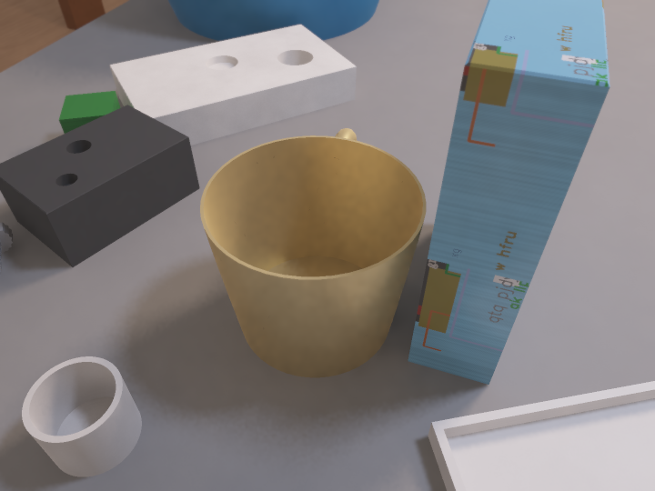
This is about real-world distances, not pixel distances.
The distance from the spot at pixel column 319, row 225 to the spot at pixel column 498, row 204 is 0.127 metres.
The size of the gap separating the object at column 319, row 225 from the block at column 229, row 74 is 0.117 metres.
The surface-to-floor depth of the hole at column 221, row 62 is 0.006 metres.
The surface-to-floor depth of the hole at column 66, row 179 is 0.007 metres.
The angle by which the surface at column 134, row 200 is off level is 90°.
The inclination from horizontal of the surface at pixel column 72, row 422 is 0°.
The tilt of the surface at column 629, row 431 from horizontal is 0°.
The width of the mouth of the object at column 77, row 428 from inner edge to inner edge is 0.032 metres.
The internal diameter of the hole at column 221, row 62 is 0.026 metres.
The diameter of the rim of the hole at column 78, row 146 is 0.014 metres.
